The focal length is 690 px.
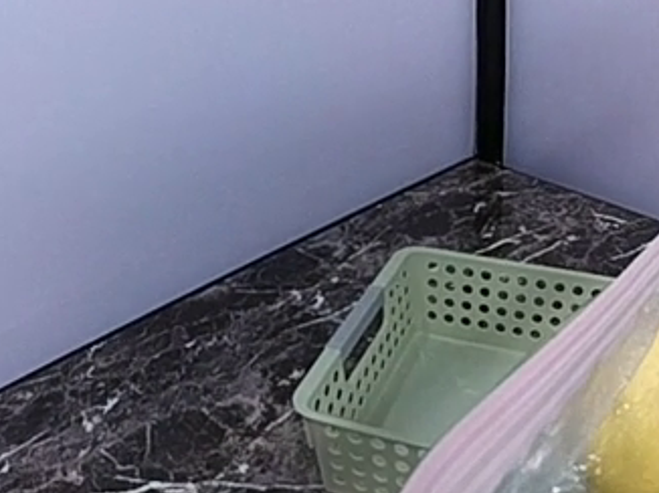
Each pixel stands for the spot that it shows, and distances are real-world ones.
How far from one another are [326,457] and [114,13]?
412 millimetres

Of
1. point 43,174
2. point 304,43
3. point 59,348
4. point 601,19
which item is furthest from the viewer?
point 601,19

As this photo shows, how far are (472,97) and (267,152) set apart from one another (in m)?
0.348

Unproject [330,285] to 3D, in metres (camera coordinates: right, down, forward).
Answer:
(0.001, 0.038, 0.677)

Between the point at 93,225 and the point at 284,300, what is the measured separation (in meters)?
0.194

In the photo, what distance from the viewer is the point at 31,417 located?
53.5 centimetres

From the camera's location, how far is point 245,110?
69.5 centimetres

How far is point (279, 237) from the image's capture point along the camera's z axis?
2.567ft

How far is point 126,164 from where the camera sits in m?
0.625

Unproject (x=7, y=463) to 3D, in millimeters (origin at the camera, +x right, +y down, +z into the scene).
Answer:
(-256, 168, 488)

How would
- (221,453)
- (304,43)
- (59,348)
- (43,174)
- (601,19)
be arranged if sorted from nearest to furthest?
(221,453) < (43,174) < (59,348) < (304,43) < (601,19)

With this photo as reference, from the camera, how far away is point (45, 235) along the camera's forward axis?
59.2 centimetres

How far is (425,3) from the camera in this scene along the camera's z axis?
2.667 feet

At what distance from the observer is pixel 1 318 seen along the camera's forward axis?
583 mm

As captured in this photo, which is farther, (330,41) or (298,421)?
(330,41)

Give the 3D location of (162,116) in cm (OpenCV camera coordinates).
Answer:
(-15.7, -12.3, 63.4)

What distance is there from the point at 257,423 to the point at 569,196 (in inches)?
19.34

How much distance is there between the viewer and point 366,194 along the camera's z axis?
853 millimetres

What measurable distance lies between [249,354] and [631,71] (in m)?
0.561

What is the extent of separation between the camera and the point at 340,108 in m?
0.779

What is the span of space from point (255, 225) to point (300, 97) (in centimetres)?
14.6

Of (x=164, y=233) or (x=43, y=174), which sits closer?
(x=43, y=174)

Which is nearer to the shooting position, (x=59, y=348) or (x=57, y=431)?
(x=57, y=431)
